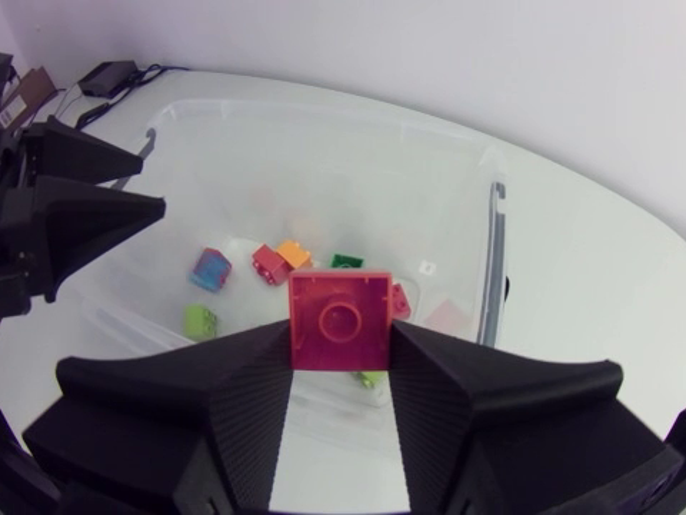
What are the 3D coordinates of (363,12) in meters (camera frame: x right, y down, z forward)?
(0.030, -0.359, 0.379)

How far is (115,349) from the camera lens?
1.014ft

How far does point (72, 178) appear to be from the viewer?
0.526 ft

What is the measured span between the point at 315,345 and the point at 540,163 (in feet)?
1.557

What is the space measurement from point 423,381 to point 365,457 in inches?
9.58

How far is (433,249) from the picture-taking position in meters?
0.285

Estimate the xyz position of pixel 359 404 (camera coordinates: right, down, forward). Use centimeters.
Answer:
(1.5, 13.5, 27.7)

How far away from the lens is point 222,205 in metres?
0.316

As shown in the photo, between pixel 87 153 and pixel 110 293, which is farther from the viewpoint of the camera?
pixel 110 293

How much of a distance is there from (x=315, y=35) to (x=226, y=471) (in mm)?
573

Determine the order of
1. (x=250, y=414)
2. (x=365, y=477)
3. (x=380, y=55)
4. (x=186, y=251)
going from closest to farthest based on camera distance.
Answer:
1. (x=250, y=414)
2. (x=365, y=477)
3. (x=186, y=251)
4. (x=380, y=55)

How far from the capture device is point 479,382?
0.045 meters

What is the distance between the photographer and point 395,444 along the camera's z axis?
25.7 centimetres

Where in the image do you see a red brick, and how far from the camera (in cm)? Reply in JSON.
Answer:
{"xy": [339, 322], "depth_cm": 9.9}

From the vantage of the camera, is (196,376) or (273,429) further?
(273,429)

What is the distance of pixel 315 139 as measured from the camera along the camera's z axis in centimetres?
22.5

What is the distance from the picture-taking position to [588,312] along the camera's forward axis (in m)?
0.298

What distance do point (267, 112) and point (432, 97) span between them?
348 millimetres
